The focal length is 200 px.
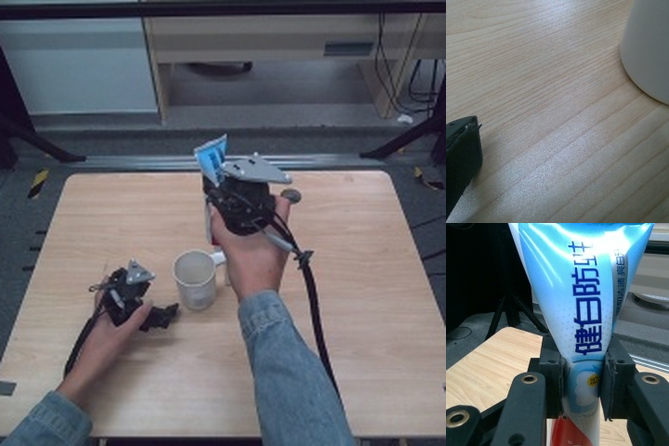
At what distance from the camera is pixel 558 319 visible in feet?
0.250

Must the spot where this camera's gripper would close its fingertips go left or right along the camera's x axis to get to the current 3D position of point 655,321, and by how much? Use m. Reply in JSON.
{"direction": "right", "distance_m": 0.813}

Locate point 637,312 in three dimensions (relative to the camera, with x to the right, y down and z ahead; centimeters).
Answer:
(72.9, -19.8, 181.7)

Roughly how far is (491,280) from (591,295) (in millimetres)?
1777

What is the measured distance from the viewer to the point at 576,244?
0.234ft

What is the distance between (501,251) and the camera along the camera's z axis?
131.0cm

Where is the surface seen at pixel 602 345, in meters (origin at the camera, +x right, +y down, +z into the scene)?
(0.018, 0.004, 0.079)

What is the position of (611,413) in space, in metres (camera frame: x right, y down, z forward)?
(0.021, 0.031, 0.079)

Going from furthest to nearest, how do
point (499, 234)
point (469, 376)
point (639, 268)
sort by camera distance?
point (639, 268), point (499, 234), point (469, 376)

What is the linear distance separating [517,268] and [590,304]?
1530 millimetres

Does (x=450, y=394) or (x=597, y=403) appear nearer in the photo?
(x=597, y=403)

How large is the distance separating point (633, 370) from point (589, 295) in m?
0.032

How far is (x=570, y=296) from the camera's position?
0.239 feet

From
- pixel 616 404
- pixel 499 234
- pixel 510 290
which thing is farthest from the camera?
pixel 510 290

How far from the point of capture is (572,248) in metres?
0.071

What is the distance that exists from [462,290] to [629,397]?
163.4 centimetres

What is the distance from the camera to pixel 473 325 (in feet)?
5.937

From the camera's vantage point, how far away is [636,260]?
0.252 feet

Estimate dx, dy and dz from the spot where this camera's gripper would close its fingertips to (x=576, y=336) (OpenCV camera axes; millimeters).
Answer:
(-3, -6, -35)

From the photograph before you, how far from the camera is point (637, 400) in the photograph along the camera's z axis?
0.065m

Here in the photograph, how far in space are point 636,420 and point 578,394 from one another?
25 millimetres

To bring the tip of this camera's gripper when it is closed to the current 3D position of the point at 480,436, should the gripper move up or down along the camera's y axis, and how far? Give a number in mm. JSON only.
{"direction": "down", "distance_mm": 23}

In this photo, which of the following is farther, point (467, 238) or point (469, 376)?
point (467, 238)

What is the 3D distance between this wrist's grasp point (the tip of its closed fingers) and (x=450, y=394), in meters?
0.411

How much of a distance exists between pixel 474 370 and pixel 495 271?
1401mm

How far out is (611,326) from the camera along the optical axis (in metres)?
0.078

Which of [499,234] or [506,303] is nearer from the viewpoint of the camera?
[499,234]
